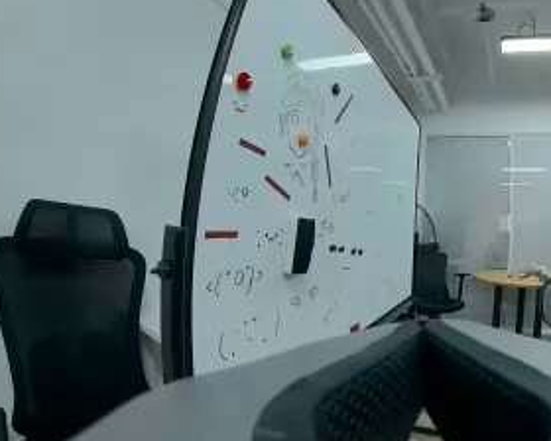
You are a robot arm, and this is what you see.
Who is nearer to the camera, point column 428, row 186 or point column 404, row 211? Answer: point column 404, row 211
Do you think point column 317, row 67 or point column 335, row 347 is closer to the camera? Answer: Point column 335, row 347, I think.
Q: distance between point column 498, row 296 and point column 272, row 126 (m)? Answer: Straight line: 2.947 meters.
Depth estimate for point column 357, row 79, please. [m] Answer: 0.791 meters from the camera.
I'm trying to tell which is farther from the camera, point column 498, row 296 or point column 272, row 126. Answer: Point column 498, row 296, by depth.
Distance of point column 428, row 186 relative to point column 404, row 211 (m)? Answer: Best guess: 2.298 meters.
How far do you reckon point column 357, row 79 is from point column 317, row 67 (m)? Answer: Somewhere around 0.215 meters.
